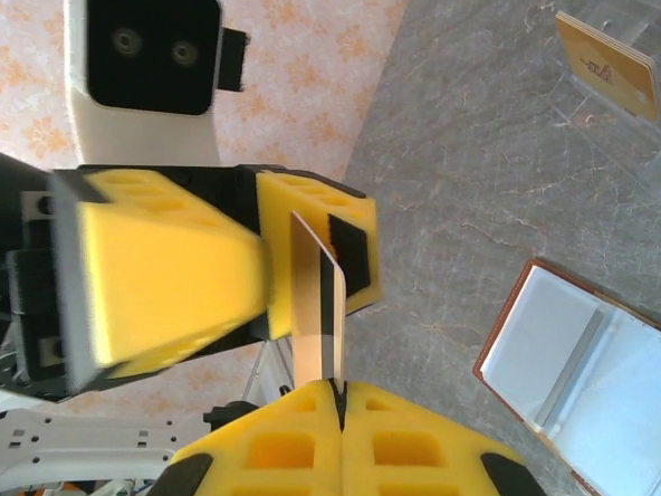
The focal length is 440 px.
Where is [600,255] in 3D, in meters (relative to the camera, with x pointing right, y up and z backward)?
(0.176, -0.005, -0.277)

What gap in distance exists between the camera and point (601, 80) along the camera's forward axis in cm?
25.6

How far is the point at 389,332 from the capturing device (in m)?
0.47

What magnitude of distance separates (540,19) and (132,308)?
1.370ft

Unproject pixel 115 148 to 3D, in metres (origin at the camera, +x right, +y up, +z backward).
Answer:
(-0.072, 0.034, -0.148)

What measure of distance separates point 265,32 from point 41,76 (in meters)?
0.30

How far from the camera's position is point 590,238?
11.26 inches

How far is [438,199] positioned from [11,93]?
56.3 centimetres

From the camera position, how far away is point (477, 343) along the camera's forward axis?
0.36 m

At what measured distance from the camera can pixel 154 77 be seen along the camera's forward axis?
14.6 cm

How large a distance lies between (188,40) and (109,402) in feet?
2.51

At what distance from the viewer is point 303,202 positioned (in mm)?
124

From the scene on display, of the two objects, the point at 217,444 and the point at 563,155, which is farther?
the point at 563,155

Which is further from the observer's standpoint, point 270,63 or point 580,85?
point 270,63

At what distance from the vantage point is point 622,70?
8.84 inches

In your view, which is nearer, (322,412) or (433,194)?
(322,412)

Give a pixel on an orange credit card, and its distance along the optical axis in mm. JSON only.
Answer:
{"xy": [319, 299], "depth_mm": 96}

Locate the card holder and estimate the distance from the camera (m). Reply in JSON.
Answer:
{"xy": [609, 390], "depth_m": 0.244}

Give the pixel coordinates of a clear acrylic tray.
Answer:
[653,143]

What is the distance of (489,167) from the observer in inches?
15.27
